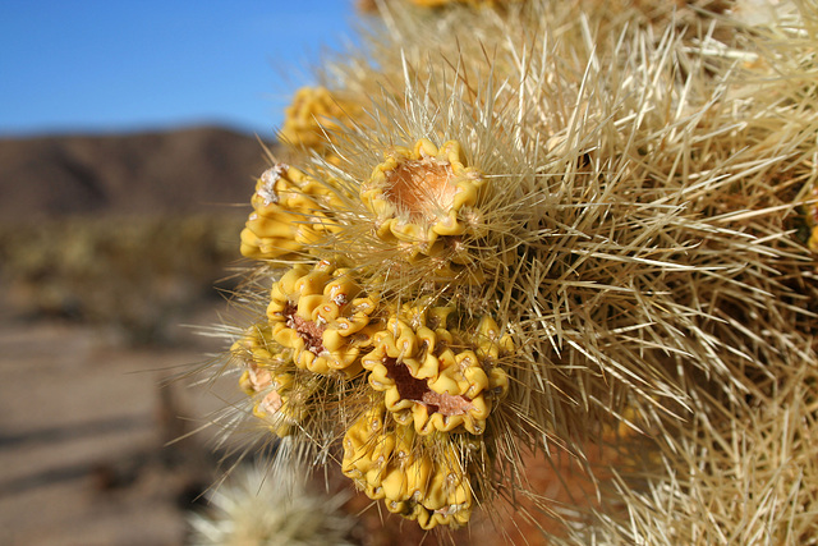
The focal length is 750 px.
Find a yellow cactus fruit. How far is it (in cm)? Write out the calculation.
Location: (436, 372)
Edges: (372, 343), (496, 399)
Span in the image = sqrt((496 - 372)^2 + (399 - 343)^2) = 136 px
Physical span: about 2.2 cm
Depth = focal length * physical span / span in the image = 750 * 2.2 / 136 = 12.1 cm
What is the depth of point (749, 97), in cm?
16.4
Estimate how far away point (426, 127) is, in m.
0.137
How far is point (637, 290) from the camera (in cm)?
13.9
